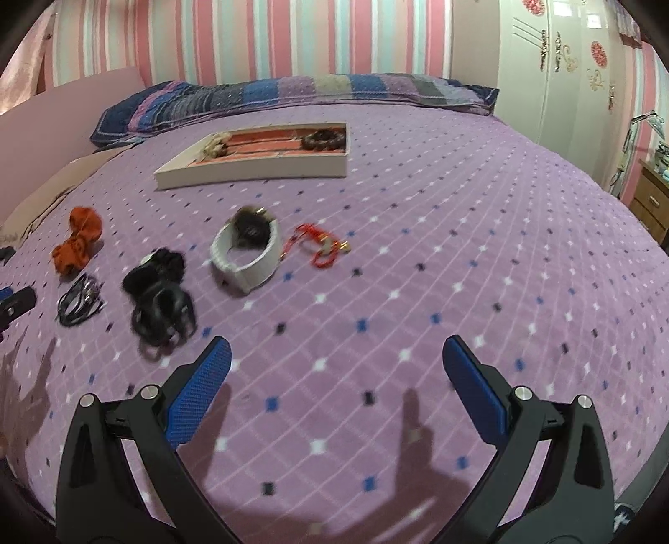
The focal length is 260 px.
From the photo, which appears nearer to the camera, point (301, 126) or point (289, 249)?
point (289, 249)

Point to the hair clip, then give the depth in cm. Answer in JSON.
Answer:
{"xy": [162, 312], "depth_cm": 13.8}

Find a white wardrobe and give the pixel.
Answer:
(565,72)

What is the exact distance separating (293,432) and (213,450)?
4.9 centimetres

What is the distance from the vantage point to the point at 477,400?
0.073 metres

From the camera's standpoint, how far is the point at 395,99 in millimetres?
1006

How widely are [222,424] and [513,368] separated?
0.608 ft

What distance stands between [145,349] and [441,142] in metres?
0.655

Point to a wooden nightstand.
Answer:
(651, 201)

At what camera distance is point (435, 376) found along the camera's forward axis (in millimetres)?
137

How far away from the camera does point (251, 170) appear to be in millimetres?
350

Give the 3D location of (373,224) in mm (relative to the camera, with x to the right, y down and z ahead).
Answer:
(39, -42, 255)

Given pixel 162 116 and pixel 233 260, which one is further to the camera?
pixel 162 116

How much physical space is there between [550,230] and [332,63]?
173.3cm

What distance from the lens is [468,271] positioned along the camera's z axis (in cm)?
20.2

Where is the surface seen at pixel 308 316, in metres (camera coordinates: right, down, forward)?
(-0.017, 0.034, 0.172)

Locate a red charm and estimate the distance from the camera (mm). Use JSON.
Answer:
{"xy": [319, 247], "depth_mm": 228}

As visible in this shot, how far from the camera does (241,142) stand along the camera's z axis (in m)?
0.534

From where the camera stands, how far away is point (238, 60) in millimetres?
1249

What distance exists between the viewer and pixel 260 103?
954 mm

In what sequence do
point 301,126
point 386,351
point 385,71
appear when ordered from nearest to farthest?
point 386,351, point 301,126, point 385,71
